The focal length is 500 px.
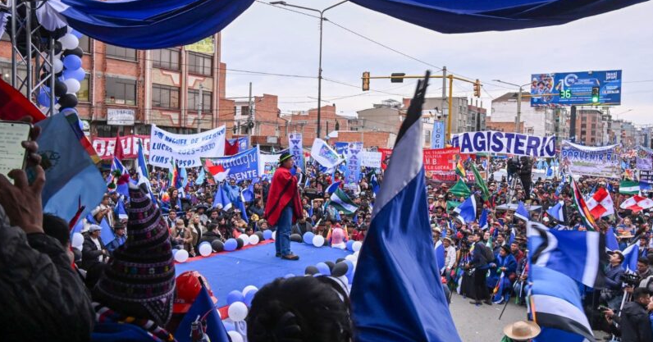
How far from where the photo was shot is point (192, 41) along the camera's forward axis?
198 inches

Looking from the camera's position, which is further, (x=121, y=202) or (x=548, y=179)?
(x=548, y=179)

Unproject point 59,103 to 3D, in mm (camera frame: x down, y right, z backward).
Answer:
(-896, -3557, -6678)

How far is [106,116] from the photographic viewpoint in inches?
1258

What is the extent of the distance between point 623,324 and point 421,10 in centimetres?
634

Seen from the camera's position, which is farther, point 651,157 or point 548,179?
point 548,179

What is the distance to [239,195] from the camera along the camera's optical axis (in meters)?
15.9

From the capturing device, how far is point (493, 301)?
11827mm

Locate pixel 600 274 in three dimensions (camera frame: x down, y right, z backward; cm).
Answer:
(80, 212, -388)

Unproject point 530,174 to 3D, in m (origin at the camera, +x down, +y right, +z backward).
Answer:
(0.14, 8.94, -21.95)

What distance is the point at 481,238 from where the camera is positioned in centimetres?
1259

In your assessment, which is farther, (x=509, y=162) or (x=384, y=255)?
(x=509, y=162)

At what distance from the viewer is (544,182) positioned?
2809 centimetres

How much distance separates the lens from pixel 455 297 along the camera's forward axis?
1218cm

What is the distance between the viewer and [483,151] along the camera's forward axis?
61.3ft

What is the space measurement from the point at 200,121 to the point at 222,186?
23317 mm

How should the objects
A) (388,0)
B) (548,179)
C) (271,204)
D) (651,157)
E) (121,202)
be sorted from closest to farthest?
1. (388,0)
2. (271,204)
3. (121,202)
4. (651,157)
5. (548,179)

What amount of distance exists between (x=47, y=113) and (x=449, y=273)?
946cm

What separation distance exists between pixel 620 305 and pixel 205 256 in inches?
305

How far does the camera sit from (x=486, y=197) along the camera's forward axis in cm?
1664

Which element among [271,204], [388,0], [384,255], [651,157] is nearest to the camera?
[384,255]

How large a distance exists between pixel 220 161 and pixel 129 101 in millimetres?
22642

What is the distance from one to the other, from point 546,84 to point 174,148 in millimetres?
46835
